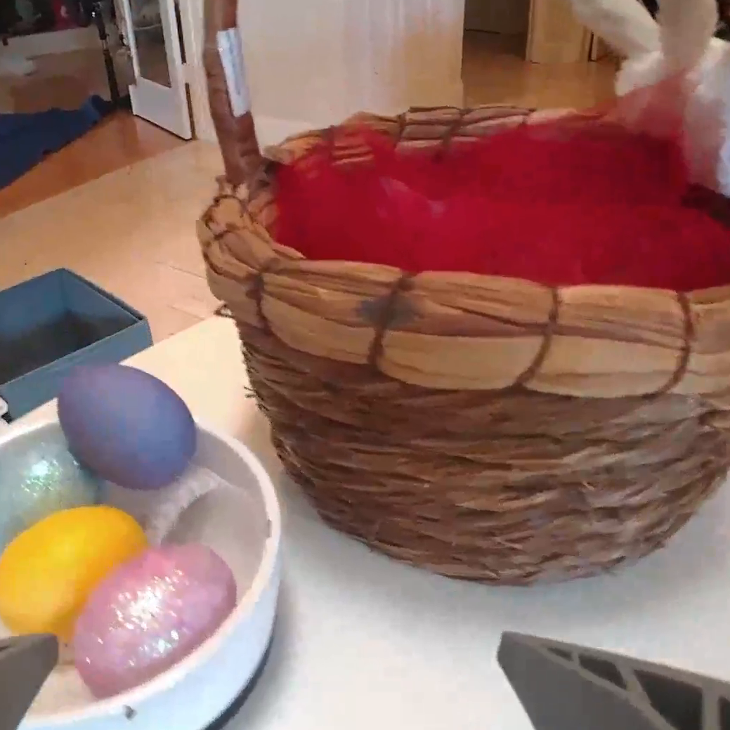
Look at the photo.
<question>How much jaw opening does the purple egg at pixel [125, 427] require? Round it. Use a full sentence.</question>
<answer>The physical width of the purple egg at pixel [125, 427] comes out to 0.05 m.</answer>
<question>How far are the yellow egg at pixel [62, 565] and the purple egg at pixel [125, 427] from each other? Round it. Use a full sentence.</question>
<answer>In the real scene, the yellow egg at pixel [62, 565] and the purple egg at pixel [125, 427] are separated by 0.05 m, point to point.</answer>
<question>Checking: how far is the shallow white bowl from my camera right now? Round it. Use a full sentence.</question>
<answer>From the lens, the shallow white bowl is about 0.19 m away.</answer>
<question>Tell me how long the pink glitter egg at pixel [154, 616] is, end to end. Round it. Use a full sentence.</question>
<answer>In the real world, the longest dimension of the pink glitter egg at pixel [154, 616] is about 0.05 m.</answer>
